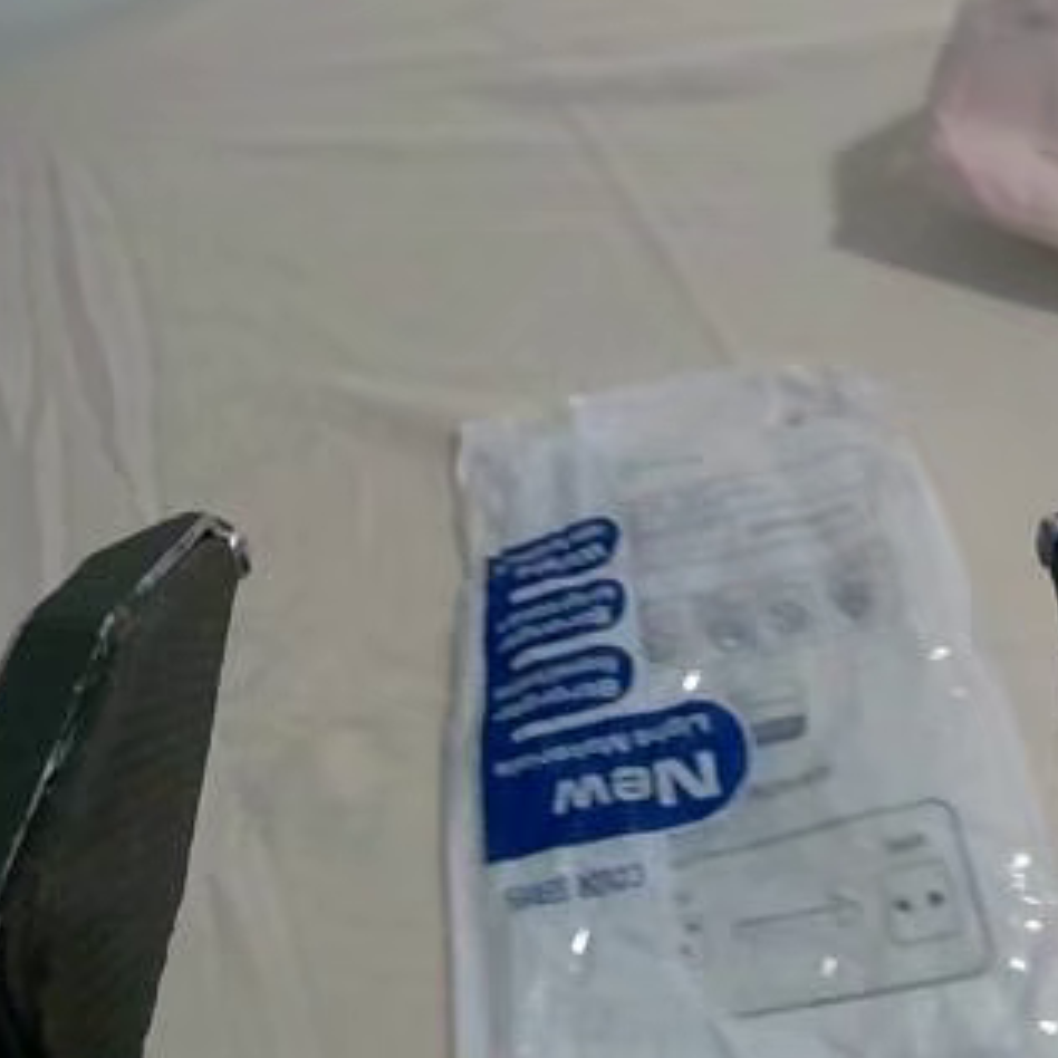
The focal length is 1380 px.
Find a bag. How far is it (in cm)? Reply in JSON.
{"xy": [741, 791], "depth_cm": 42.2}
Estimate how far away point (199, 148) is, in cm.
74.4
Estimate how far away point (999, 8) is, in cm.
50.9
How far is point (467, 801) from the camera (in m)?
0.454
